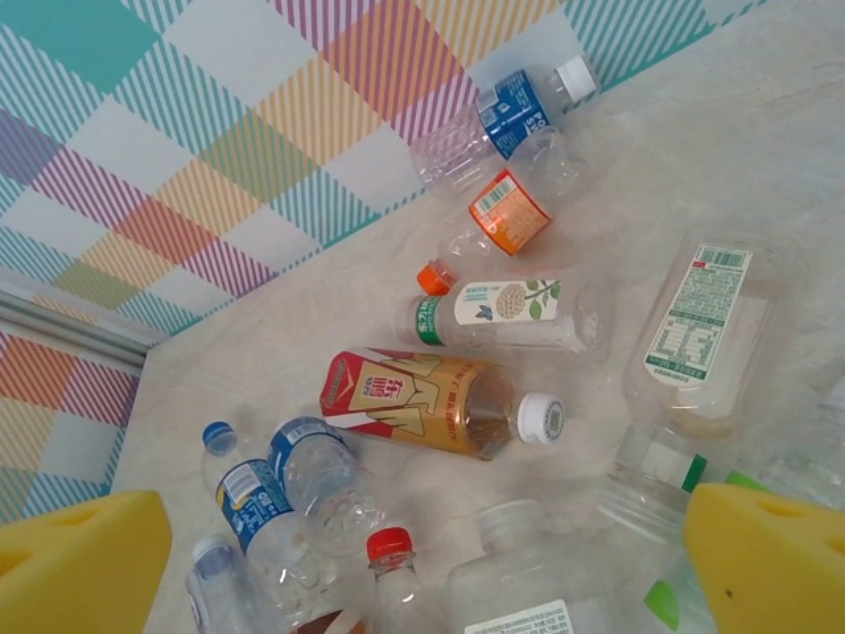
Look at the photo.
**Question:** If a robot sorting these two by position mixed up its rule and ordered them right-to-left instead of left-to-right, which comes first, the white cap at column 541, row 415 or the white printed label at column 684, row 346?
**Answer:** The white printed label.

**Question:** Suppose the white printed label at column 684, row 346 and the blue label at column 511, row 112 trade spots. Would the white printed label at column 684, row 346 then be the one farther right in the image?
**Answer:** No.

